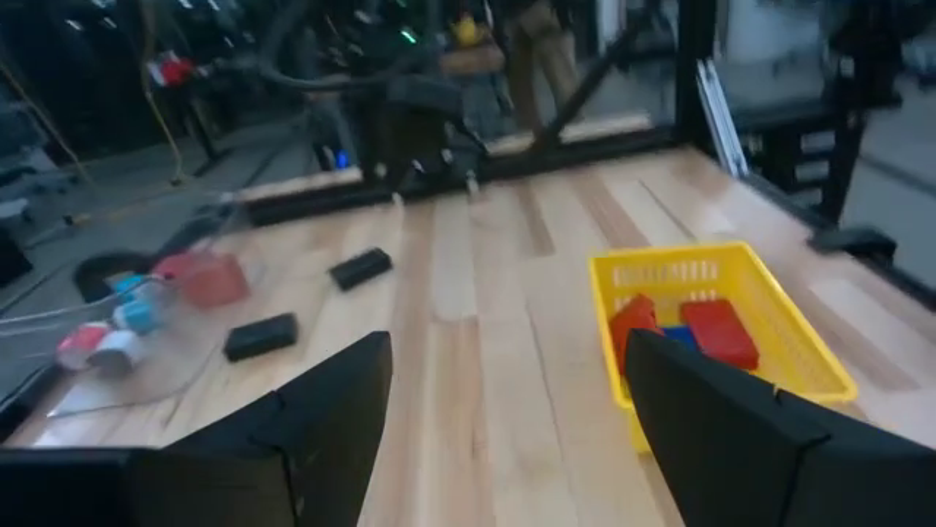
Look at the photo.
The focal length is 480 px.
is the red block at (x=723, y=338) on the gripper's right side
yep
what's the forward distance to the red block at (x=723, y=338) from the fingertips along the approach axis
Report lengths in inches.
7.4 in
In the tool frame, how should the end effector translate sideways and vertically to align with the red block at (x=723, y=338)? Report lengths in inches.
right: 6.3 in and down: 3.9 in
